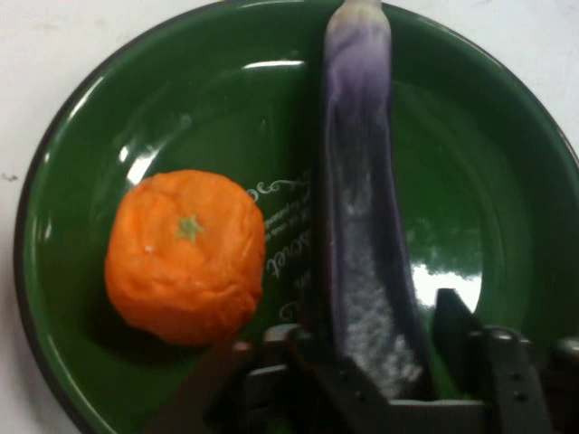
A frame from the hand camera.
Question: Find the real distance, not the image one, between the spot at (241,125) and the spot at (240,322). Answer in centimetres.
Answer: approx. 9.9 centimetres

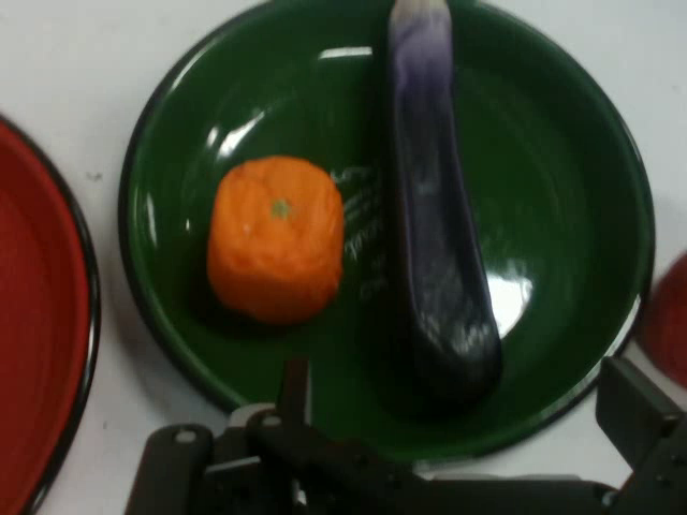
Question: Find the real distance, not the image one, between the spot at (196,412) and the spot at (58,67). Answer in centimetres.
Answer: approx. 18.5 centimetres

